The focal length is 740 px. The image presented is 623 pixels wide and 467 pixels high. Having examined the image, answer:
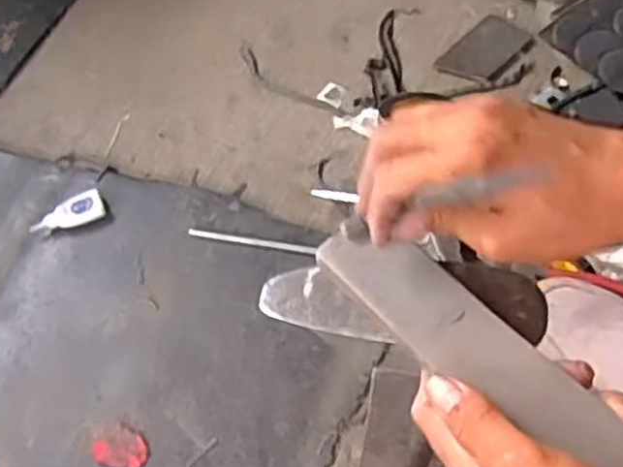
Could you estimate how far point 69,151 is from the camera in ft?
3.048

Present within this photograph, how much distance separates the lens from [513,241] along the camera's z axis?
0.358 meters

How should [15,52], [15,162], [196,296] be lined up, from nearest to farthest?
[196,296]
[15,162]
[15,52]

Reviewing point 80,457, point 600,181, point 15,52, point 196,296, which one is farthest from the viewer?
point 15,52

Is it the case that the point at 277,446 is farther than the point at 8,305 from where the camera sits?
No

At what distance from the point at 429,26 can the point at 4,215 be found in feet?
1.990

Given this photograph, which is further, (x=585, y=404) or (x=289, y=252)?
(x=289, y=252)

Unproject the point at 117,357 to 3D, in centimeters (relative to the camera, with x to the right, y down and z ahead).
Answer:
(-20.5, 13.1, 77.1)

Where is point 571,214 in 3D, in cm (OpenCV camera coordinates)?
(11.9, -0.9, 34.7)

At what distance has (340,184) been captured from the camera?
892mm

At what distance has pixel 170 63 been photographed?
100.8 centimetres

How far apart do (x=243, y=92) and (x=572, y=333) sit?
0.512 meters

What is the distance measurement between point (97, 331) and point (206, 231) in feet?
0.550

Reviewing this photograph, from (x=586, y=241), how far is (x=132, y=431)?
0.522 meters

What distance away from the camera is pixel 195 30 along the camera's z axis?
1.032 metres

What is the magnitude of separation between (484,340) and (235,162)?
58.4 cm

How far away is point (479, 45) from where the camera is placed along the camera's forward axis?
991 millimetres

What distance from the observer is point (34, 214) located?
2.892ft

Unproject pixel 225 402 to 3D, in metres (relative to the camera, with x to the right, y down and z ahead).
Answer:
(-0.088, 0.172, 0.746)

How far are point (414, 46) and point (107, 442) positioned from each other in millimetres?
629

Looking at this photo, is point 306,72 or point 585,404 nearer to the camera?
point 585,404

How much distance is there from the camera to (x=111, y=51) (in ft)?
3.323

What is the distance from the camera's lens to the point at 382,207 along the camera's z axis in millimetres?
379
